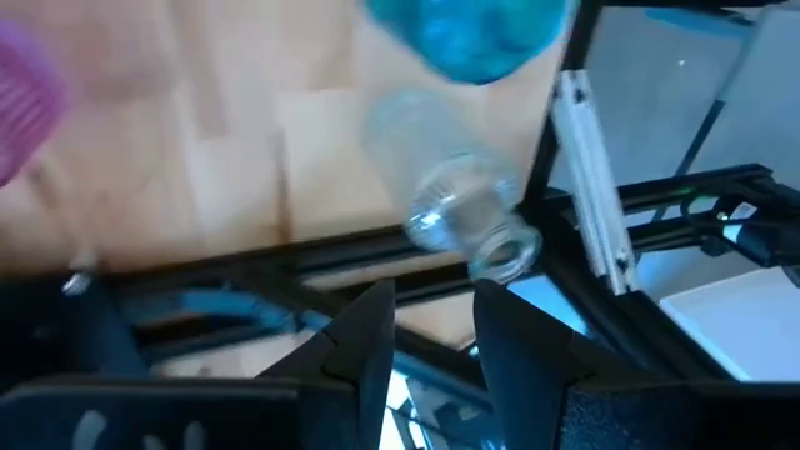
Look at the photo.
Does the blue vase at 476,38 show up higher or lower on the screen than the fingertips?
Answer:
The blue vase at 476,38 is higher in the 2D image.
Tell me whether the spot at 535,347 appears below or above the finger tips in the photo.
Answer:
The spot at 535,347 appears below the finger tips in the photo.
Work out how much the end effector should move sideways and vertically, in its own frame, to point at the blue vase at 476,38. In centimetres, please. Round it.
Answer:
It's 2 cm right and 7 cm up.
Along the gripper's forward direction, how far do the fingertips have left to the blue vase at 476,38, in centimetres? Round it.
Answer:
It's 7 cm.
